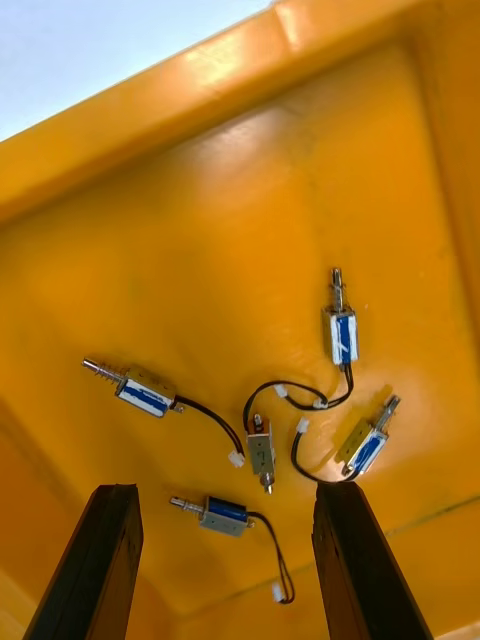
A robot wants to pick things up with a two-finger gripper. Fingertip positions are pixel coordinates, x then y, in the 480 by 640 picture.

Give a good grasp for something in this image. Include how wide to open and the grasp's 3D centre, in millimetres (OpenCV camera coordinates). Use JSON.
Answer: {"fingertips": [[299, 344], [369, 379]], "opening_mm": 51, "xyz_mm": [62, 31, 230]}

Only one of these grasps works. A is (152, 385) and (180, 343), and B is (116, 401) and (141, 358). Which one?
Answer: B

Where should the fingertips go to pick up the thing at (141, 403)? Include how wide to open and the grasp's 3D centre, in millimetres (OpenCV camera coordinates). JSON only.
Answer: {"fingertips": [[112, 405], [144, 352]], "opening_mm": 38, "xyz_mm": [-58, 39, 220]}

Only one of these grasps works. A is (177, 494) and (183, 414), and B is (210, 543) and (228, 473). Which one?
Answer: B

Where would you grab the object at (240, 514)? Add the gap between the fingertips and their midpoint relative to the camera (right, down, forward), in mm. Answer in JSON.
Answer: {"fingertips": [[200, 529], [227, 486]], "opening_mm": 40, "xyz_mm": [-11, 132, 259]}

